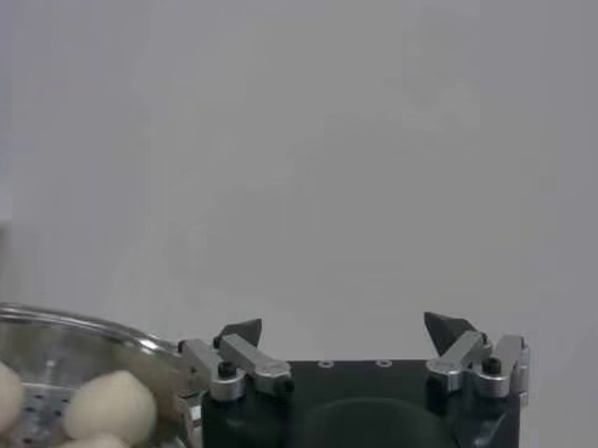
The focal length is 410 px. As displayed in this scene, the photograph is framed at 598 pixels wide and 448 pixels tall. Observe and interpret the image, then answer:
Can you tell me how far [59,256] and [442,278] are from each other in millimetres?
694

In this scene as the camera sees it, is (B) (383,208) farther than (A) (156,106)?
No

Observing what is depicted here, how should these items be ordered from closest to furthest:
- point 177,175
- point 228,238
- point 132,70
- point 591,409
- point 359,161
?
point 591,409 → point 359,161 → point 228,238 → point 177,175 → point 132,70

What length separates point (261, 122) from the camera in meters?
0.689

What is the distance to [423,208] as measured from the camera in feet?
1.792

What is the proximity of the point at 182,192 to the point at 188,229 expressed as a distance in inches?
2.70

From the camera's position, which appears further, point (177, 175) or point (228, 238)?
point (177, 175)

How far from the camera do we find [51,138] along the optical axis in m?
0.869

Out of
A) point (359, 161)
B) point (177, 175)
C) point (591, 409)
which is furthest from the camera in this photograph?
point (177, 175)

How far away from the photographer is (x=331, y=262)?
58.1cm

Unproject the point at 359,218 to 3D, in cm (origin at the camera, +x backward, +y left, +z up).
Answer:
(-57.7, -8.8, 0.8)

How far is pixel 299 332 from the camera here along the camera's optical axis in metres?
0.584

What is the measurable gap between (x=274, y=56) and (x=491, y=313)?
1.761ft

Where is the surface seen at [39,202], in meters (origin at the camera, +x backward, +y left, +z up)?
(-0.839, 0.514, 0.042)

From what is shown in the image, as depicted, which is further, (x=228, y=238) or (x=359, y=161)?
(x=228, y=238)

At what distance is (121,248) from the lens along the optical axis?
0.740m

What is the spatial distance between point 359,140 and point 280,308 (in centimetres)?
27.9

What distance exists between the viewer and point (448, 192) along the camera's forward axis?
539mm

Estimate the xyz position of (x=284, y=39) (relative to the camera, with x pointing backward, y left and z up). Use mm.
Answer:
(-704, 24, 319)

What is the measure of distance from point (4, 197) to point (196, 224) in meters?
0.481

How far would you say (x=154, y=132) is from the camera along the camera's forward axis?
0.773 metres

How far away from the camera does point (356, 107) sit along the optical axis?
2.045 feet

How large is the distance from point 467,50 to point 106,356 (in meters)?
0.604
